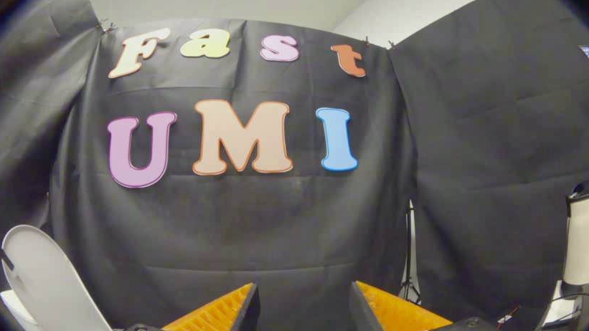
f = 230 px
How far away from the viewer does the black cloth wall at 272,241 sit?
Options: 41 centimeters | 77 centimeters | 144 centimeters | 22 centimeters
Answer:
77 centimeters
how far apart the spot at 285,174 and the black cloth wall at 272,241
Options: 28 centimeters | 8 centimeters | 4 centimeters | 15 centimeters
Answer:
28 centimeters
please estimate depth for the spot at 366,79
Options: 215 centimeters | 111 centimeters
Answer:
111 centimeters
For this image, determine the depth of the spot at 285,174.
Options: 186 centimeters | 18 centimeters | 85 centimeters | 39 centimeters
Answer:
85 centimeters
In terms of distance from the camera, does the spot at 388,59 exceed the spot at 192,238?
Options: Yes | No
Answer:
Yes
Now find how far the spot at 344,44 is from the spot at 388,59.
Options: 31 centimeters | 61 centimeters | 123 centimeters | 247 centimeters
Answer:
31 centimeters
ok so the spot at 333,50 and the spot at 232,85, which one is further away from the camera in this shot
Options: the spot at 232,85 | the spot at 333,50
Answer:
the spot at 333,50
Depth estimate for the spot at 344,44, please.
Options: 57 centimeters | 115 centimeters | 28 centimeters
Answer:
115 centimeters
